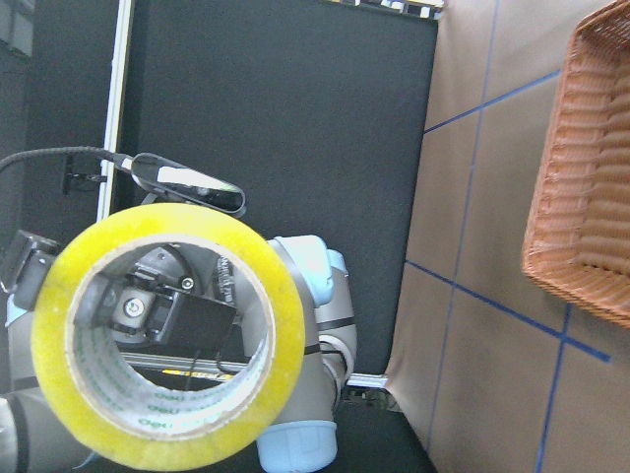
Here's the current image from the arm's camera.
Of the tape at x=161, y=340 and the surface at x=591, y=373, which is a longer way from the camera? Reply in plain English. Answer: The surface at x=591, y=373, it's more distant.
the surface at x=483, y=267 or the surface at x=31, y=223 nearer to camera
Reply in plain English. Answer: That would be the surface at x=483, y=267.
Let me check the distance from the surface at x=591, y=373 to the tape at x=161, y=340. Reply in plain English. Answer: Looks like 541mm.
